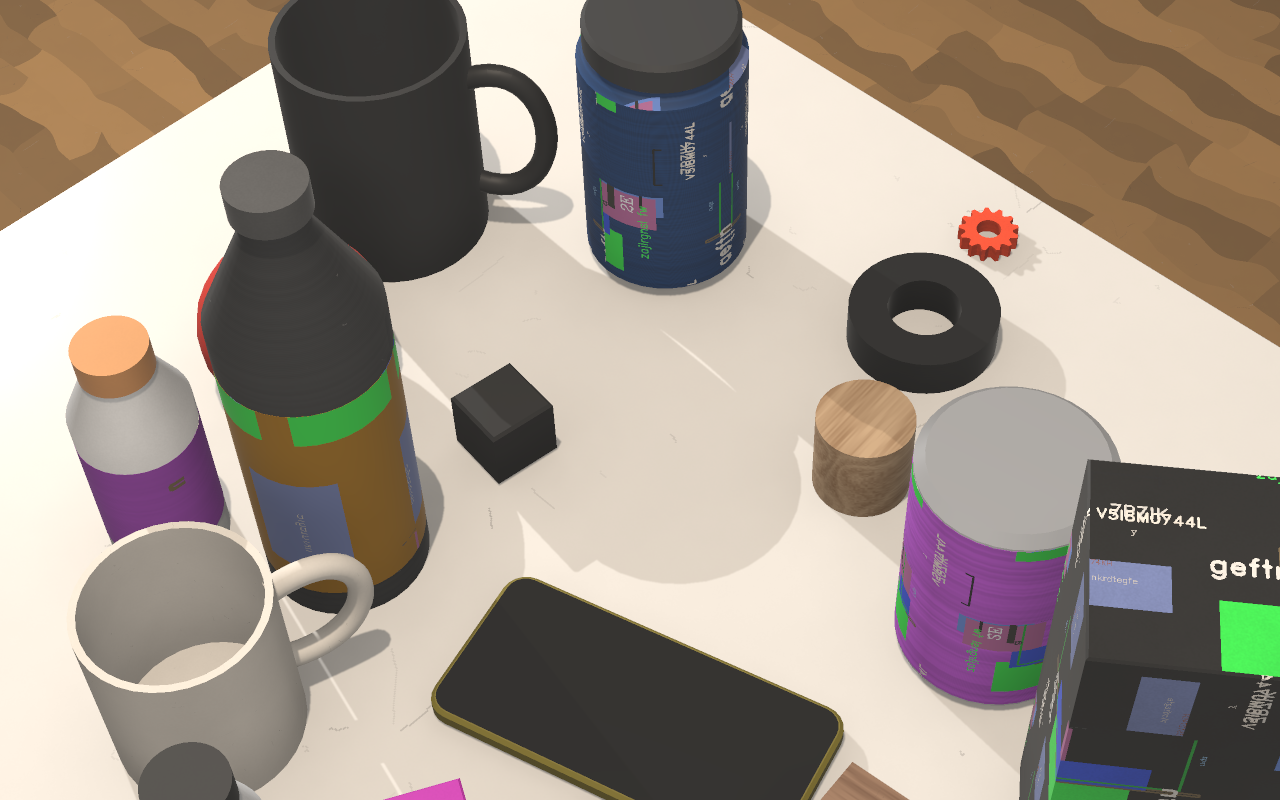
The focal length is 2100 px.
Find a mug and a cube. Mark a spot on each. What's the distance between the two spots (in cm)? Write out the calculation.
Mug: at (193, 626), depth ≈ 82.3 cm
Cube: at (504, 423), depth ≈ 86.6 cm
Gap in the image plane ≈ 14.3 cm
Depth gap = 86.6 − 82.3 = 4.3 cm
Distance = √(gap in the image plane² + depth gap²) = √(14.3² + 4.3²) = 14.9 cm
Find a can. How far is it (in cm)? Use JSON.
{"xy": [991, 538], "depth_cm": 72.8}
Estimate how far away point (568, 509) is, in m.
0.88
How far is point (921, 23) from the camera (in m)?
2.17
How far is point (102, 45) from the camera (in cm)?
219.0
